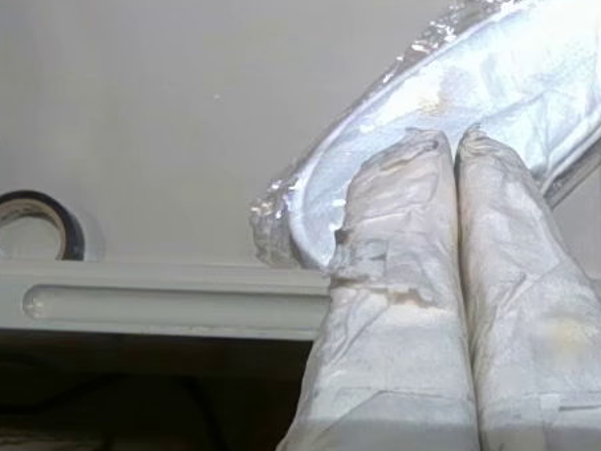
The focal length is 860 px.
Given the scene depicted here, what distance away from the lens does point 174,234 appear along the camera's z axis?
50.7 centimetres

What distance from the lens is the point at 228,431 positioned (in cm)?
86.3

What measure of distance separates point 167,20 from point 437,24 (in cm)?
16.8

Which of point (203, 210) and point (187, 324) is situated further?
point (203, 210)

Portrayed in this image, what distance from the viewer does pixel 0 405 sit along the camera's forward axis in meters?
0.892

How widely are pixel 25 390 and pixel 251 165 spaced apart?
0.495 m

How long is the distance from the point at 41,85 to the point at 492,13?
0.277m

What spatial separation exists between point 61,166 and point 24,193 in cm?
2.8

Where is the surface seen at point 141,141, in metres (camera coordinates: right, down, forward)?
(-0.094, -0.051, 0.523)

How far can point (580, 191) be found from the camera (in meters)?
0.495

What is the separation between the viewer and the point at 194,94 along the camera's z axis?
1.731ft

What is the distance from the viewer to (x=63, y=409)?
88.5 cm

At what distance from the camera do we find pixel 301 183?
482 mm

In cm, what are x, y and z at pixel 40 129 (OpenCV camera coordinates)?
(-15.5, -5.8, 53.0)

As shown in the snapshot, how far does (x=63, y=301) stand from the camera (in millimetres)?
294

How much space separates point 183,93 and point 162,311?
0.262m

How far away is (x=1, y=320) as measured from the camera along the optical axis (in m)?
0.291

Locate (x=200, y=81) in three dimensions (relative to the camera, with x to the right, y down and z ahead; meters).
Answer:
(-0.059, -0.088, 0.530)

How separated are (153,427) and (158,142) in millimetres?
434
